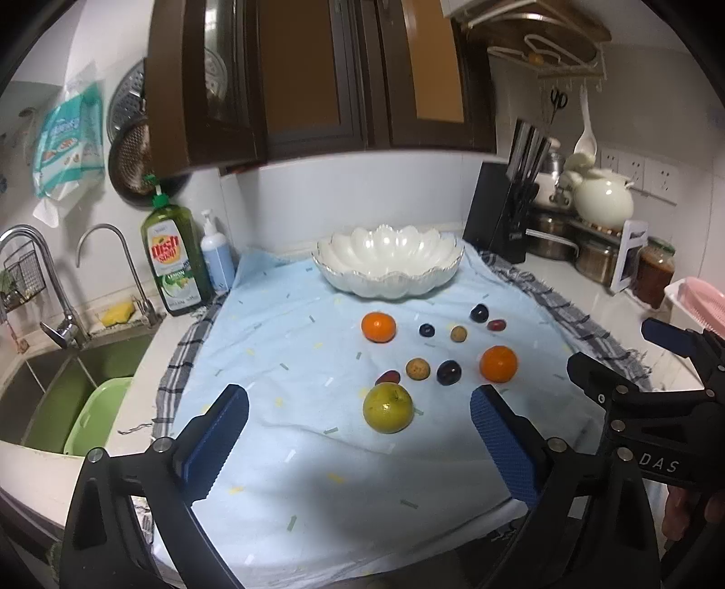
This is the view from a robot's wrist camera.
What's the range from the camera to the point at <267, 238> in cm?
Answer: ~59.4 centimeters
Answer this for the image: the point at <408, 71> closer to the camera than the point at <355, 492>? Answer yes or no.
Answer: no
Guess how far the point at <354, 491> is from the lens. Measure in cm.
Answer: ~19.4 centimeters
